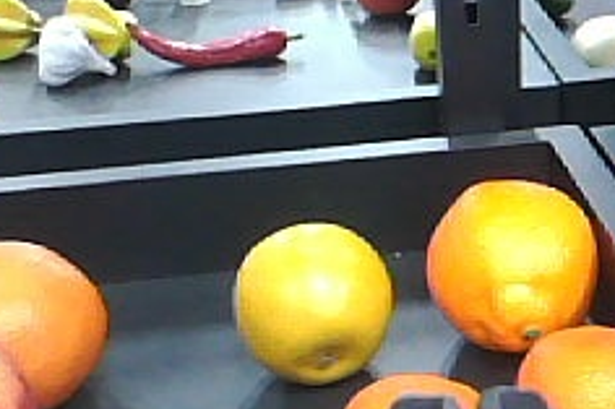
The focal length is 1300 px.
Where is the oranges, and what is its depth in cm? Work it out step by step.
Location: (514, 264)
Edges: (426, 267), (598, 267)
Size in the image = 598 − 426 = 172 px
Real size ≈ 9.3 cm
Distance = focal length × real size / size in the image = 1300 × 9.3 / 172 = 70.3 cm
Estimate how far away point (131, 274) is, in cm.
82.8
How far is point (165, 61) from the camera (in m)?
1.272
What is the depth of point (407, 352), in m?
0.724
